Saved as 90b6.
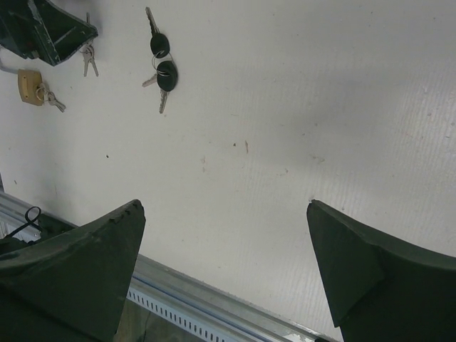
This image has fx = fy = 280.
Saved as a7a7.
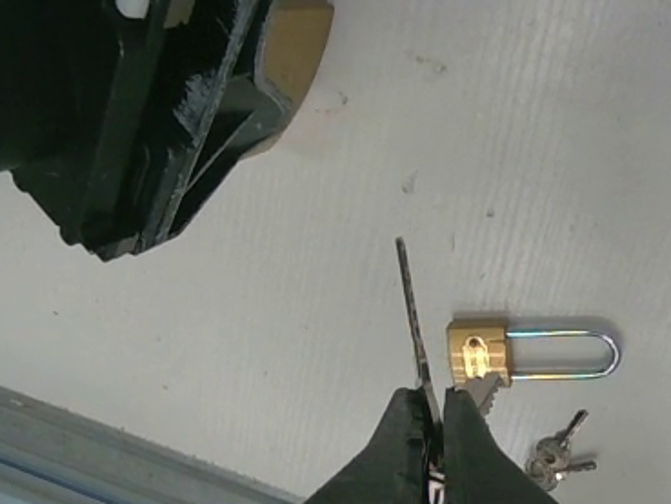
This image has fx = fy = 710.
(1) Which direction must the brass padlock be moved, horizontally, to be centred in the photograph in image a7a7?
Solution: left
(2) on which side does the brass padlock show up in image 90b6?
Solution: left
